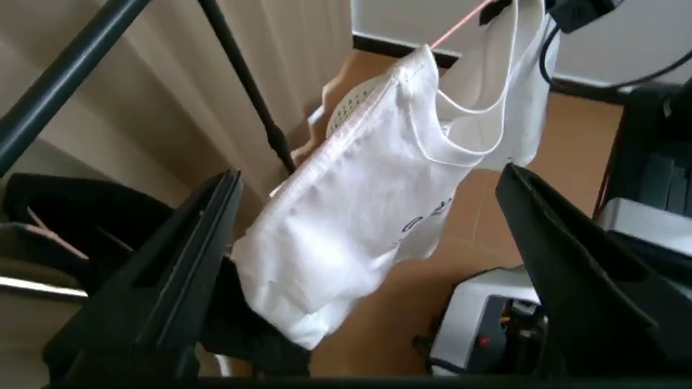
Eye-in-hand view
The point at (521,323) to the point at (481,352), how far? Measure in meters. 0.161 m.
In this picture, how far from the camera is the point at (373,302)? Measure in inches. 52.2 in.
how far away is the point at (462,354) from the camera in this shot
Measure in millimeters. 988 mm.
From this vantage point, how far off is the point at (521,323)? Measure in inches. 40.9 in.
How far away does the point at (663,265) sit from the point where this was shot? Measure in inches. 17.5 in.
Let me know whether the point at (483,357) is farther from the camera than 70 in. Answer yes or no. No.
